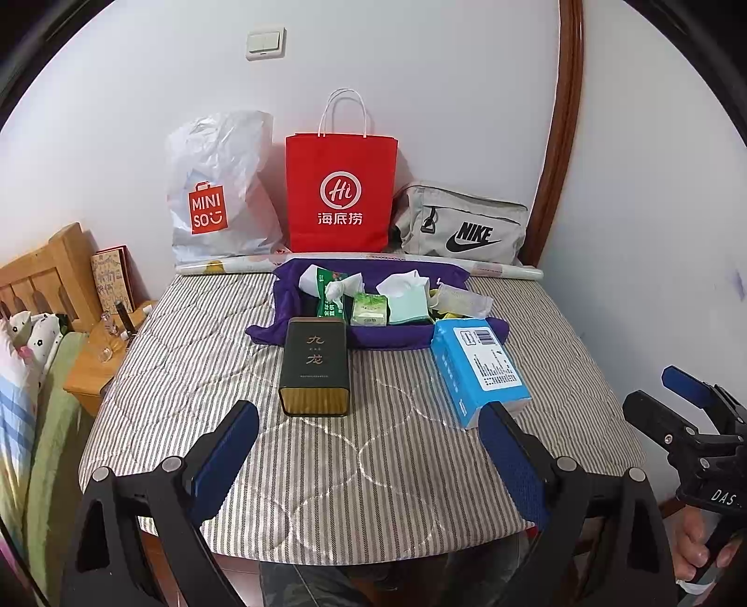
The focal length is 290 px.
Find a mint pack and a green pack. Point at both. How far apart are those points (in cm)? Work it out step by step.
Mint pack: pixel (407, 303), depth ≈ 47.0 cm
Green pack: pixel (370, 308), depth ≈ 46.5 cm
Difference in the image plane ≈ 6.2 cm
Depth difference = 47.0 - 46.5 = 0.5 cm
Total distance = √(difference in the image plane² + depth difference²) = √(6.2² + 0.5²) = 6.2 cm
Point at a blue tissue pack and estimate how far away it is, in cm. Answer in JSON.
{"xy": [479, 369], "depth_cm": 34.3}
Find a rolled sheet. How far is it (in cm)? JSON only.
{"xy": [504, 270], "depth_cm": 63.6}
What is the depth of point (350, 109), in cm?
52.6
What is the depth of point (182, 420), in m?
0.30
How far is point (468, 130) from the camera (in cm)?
58.1
